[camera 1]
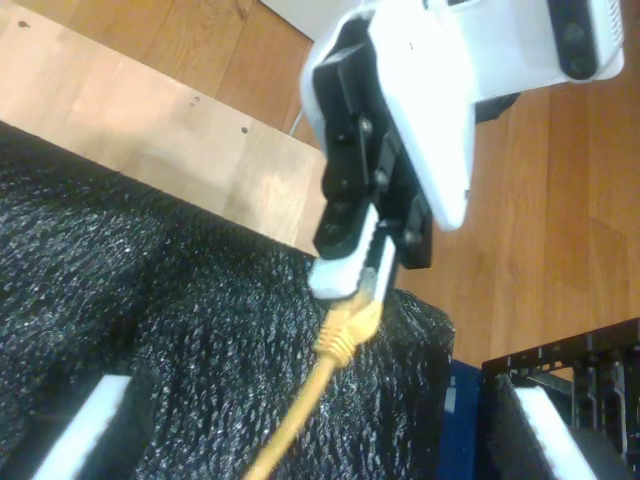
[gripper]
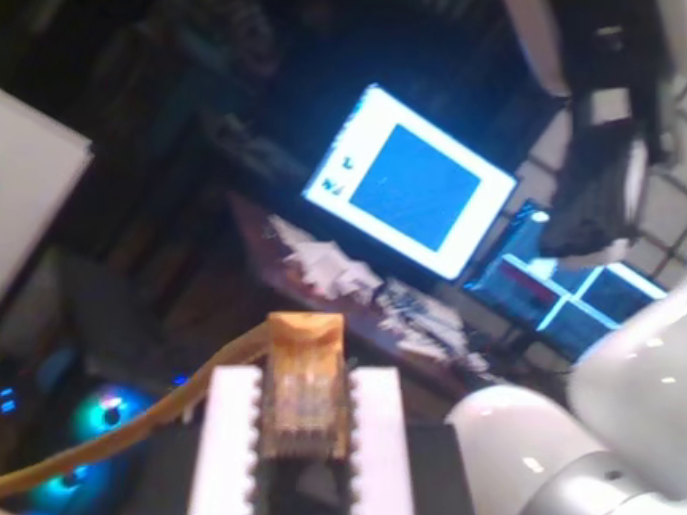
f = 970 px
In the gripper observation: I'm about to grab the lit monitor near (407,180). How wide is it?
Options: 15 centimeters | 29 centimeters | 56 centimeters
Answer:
29 centimeters
